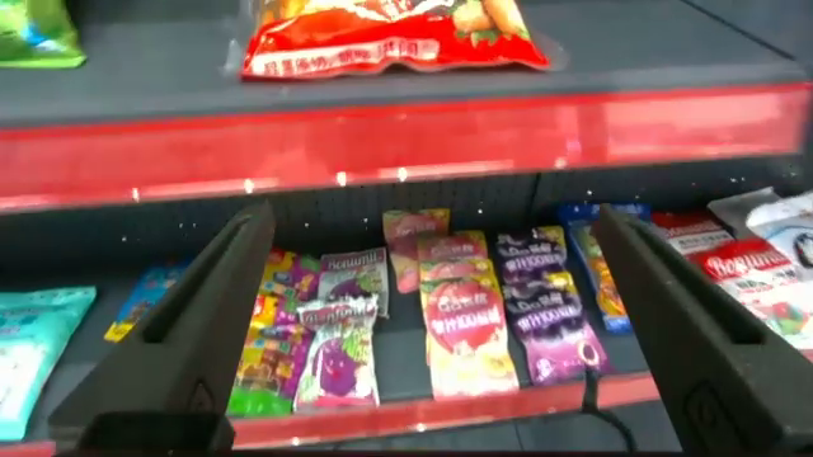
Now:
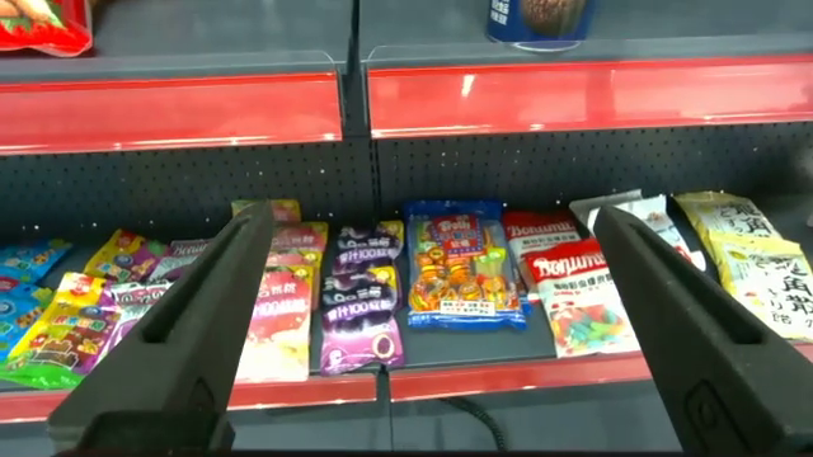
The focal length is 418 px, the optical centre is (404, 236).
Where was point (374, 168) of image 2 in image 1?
[535, 174]
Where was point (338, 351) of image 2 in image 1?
[545, 360]
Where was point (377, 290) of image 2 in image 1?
[558, 296]
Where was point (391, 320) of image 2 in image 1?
[586, 326]
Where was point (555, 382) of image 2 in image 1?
hidden
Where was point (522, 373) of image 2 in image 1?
hidden
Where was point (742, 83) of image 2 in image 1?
out of view
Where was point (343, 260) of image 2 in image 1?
[512, 268]
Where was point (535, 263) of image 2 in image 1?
[708, 262]
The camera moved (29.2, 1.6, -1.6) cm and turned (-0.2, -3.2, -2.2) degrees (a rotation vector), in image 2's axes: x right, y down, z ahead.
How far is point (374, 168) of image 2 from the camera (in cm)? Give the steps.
Same point in image 1: (535, 174)
Lens distortion: small
Without the rotation = (535, 174) rotated by (0.2, 3.2, 2.2) degrees = (564, 177)
Parallax in x = 564 − 374 = 190 px
Pixels from centre = 564 − 404 = 160 px
Depth = (focal length × move right − pixels from centre × move ahead) ÷ parallax = (418 × 29.2 − 160 × (-1.6)) ÷ 190 = (12205.6 − (-256)) ÷ 190 = 12461.6 ÷ 190 = 65.6 cm
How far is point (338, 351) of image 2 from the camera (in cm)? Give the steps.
Same point in image 1: (545, 360)
Lens distortion: small
Without the rotation = (545, 360) rotated by (0.2, 3.2, 2.2) degrees = (566, 367)
Parallax in x = 566 − 338 = 228 px
Pixels from centre = 566 − 404 = 162 px
Depth = (focal length × move right − pixels from centre × move ahead) ÷ parallax = (418 × 29.2 − 162 × (-1.6)) ÷ 228 = (12205.6 − (-259.2)) ÷ 228 = 12464.8 ÷ 228 = 54.7 cm
